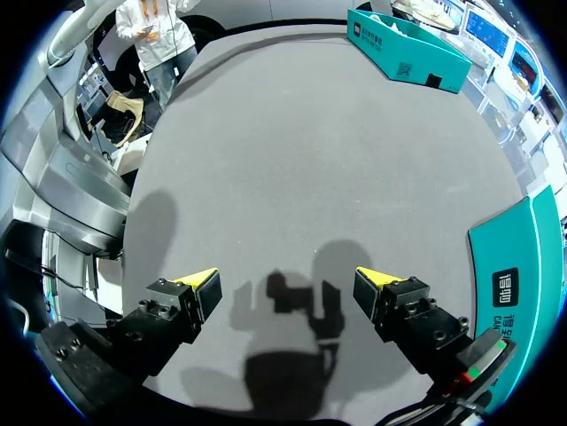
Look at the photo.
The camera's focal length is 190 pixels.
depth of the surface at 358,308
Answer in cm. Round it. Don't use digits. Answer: Nineteen centimetres
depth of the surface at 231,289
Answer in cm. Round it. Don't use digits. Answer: Twenty-one centimetres
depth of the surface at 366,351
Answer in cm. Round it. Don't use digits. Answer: Sixteen centimetres
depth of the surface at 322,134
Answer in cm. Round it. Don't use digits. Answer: Twenty-nine centimetres
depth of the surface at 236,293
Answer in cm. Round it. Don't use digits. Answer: Twenty-one centimetres
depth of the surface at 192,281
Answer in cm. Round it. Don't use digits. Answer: Nine centimetres
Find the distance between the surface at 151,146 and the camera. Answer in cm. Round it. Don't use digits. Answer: Thirty-four centimetres
